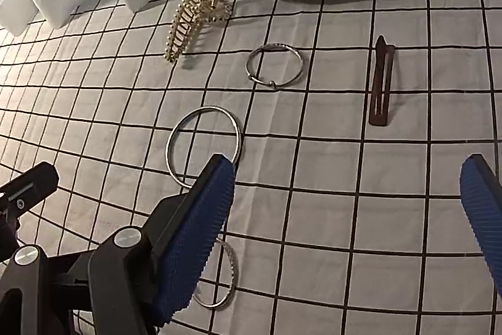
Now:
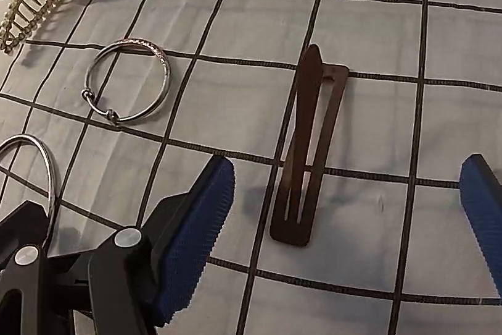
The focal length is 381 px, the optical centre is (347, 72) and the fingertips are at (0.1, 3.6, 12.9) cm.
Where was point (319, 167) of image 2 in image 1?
[387, 91]
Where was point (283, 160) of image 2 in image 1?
[370, 90]
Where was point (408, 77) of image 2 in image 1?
[423, 46]
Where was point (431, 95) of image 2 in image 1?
[436, 54]
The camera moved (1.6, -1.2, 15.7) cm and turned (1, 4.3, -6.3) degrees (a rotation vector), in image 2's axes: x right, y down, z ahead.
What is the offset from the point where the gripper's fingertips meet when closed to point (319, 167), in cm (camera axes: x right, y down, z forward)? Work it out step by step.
Same point in image 1: (387, 91)
Lens distortion: small
Without the rotation = (387, 91) rotated by (-1, -4.3, 6.3) degrees = (356, 100)
Shift in y = 100 - 167 = -67 px
Pixels from centre = 100 - 72 = 28 px
Depth = (focal length · move down - pixels from centre · move ahead) / shift = (381 · (-1.2) - 28 · 15.7) / (-67) = (-457.2 - 439.6) / (-67) = -896.8 / (-67) = 13.4 cm
Right of the camera = (x - centre x) · depth / focal length = (319 - 347) · 13.4 / 381 = -1.0 cm
Down from the camera = (y - centre y) · depth / focal length = (167 - 72) · 13.4 / 381 = 3.3 cm
Offset = (right, down, depth) - fingertips = (-1.0, 3.3, 13.4) - (0.1, 3.6, 12.9) = (-1.1, -0.3, 0.5) cm
Between the fingers? maybe
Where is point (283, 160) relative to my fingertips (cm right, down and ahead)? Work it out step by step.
Same point in image 1: (370, 90)
Lens distortion: small
Without the rotation = (370, 90) rotated by (-1, -4.3, 6.3) degrees = (339, 97)
Shift in y = 97 - 160 = -63 px
Pixels from centre = 97 - 72 = 25 px
Depth = (focal length · move down - pixels from centre · move ahead) / shift = (381 · (-1.2) - 25 · 15.7) / (-63) = (-457.2 - 392.5) / (-63) = -849.7 / (-63) = 13.5 cm
Right of the camera = (x - centre x) · depth / focal length = (283 - 347) · 13.5 / 381 = -2.3 cm
Down from the camera = (y - centre y) · depth / focal length = (160 - 72) · 13.5 / 381 = 3.1 cm
Offset = (right, down, depth) - fingertips = (-2.3, 3.1, 13.5) - (0.1, 3.6, 12.9) = (-2.4, -0.5, 0.6) cm
Between the fingers? maybe
